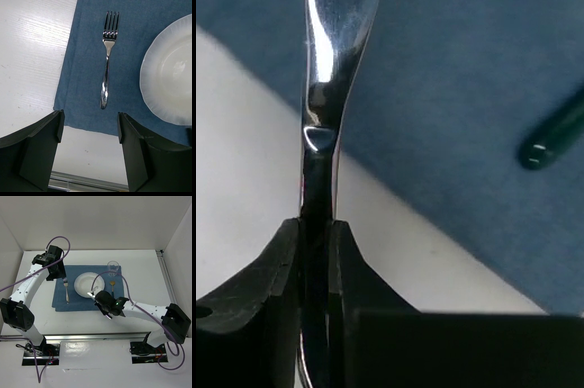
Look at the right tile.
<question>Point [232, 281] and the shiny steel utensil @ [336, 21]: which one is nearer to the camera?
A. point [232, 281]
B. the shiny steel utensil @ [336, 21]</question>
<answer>A. point [232, 281]</answer>
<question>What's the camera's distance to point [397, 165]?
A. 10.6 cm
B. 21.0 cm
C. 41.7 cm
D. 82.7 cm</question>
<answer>B. 21.0 cm</answer>
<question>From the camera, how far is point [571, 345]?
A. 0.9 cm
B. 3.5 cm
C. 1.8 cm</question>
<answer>B. 3.5 cm</answer>
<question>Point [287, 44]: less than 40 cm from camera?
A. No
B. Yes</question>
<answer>B. Yes</answer>
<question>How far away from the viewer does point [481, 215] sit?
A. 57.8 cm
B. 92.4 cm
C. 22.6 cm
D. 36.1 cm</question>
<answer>C. 22.6 cm</answer>
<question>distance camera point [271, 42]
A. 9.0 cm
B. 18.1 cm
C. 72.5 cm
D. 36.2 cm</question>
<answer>B. 18.1 cm</answer>
